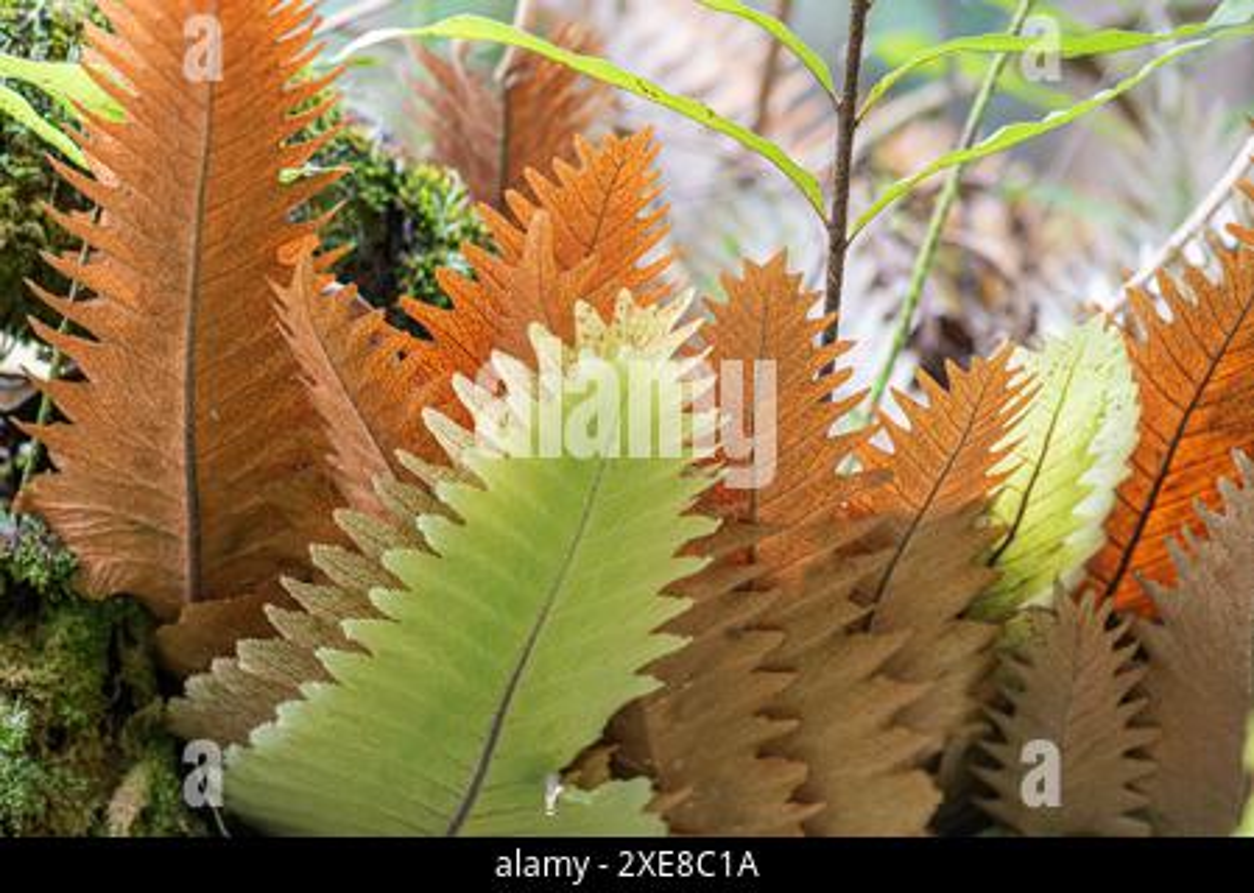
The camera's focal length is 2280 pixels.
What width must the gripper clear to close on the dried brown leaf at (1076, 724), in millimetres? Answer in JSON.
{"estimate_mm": 79}

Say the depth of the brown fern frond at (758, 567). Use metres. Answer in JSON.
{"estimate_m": 1.051}

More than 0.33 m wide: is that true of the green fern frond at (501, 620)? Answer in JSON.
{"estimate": false}

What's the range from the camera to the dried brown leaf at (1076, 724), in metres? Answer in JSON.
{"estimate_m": 1.117}

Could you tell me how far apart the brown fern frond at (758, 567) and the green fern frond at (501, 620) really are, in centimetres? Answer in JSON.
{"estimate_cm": 13.3}

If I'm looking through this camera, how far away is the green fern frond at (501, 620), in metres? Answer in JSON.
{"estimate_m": 0.988}

